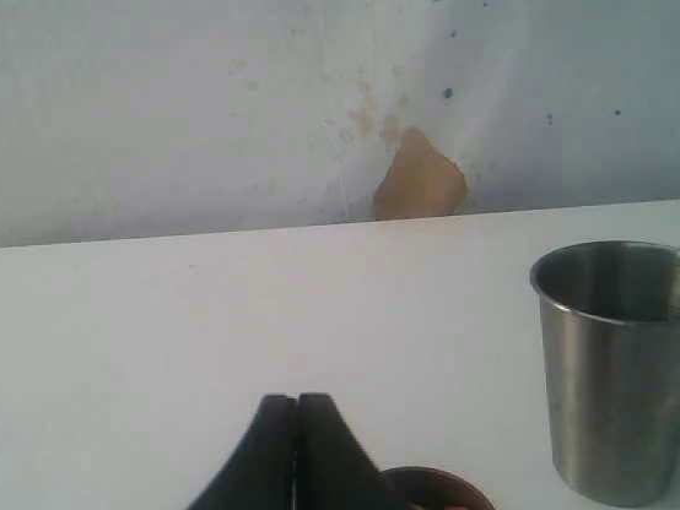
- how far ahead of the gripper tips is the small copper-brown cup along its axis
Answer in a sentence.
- In the gripper's forward direction, the gap from the tips to the small copper-brown cup measures 4.7in.
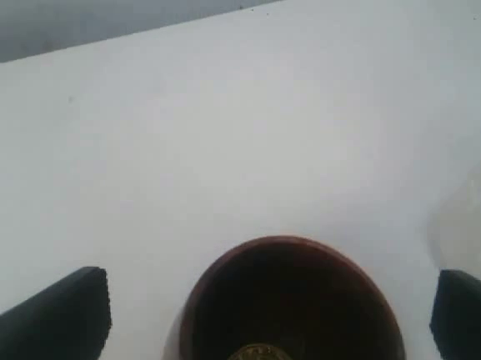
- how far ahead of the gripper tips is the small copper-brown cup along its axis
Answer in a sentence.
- In the gripper's forward direction, the gap from the tips to the small copper-brown cup measures 1.4in.
